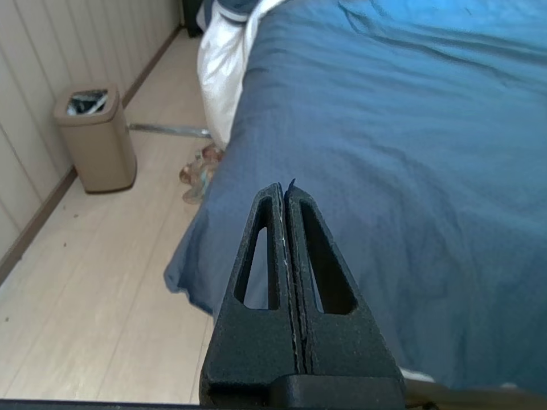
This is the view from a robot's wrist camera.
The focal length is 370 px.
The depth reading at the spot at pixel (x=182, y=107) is 149.7 cm.
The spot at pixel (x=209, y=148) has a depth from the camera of 126.3 cm.
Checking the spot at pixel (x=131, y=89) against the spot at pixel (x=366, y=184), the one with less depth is the spot at pixel (x=366, y=184).
